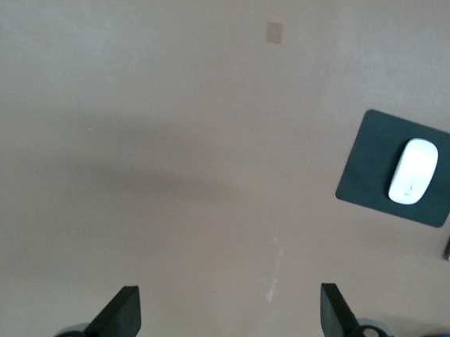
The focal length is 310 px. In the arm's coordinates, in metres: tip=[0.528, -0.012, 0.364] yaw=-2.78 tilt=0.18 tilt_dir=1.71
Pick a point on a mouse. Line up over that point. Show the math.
Mouse: pixel (414, 172)
Going straight down, the gripper lands at: (253, 153)
Offset right in the image ≈ 0.265 m
Offset up in the image ≈ -0.033 m
Image right, in the arm's axes = (cos(yaw), sin(yaw)) = (cos(-2.78), sin(-2.78)) = (-0.935, -0.354)
Image up, in the arm's axes = (-sin(yaw), cos(yaw)) = (0.354, -0.935)
Move = offset right · image right + offset up · image up = 0.265 · (-0.935, -0.354) + (-0.033) · (0.354, -0.935) = (-0.259, -0.063) m
Goal = tip + move = (0.528, -0.012) + (-0.259, -0.063) = (0.269, -0.075) m
Distance to move = √((-0.259)² + (-0.063)²) = 0.267 m
Already lined up (within 0.02 m)? 0.267 ≥ 0.02, so no
